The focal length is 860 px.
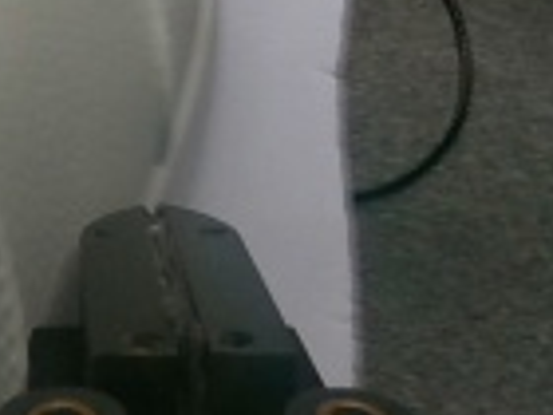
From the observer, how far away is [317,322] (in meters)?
0.173

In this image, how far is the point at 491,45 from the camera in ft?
3.540

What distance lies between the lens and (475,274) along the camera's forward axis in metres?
0.936

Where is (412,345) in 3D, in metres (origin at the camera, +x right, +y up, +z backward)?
(0.126, -0.136, -0.888)

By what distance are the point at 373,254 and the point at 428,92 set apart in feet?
0.718

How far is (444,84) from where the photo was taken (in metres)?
1.042

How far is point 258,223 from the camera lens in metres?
0.181

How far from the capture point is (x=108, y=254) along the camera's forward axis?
0.095m

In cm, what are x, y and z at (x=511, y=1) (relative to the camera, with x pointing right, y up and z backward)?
(26.8, 24.4, -111.6)

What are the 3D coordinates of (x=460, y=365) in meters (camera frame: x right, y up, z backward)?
(0.170, -0.153, -0.887)

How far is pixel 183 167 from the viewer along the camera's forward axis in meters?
0.184

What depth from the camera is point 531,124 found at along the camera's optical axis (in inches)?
40.75

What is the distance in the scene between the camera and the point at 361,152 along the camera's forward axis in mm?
983
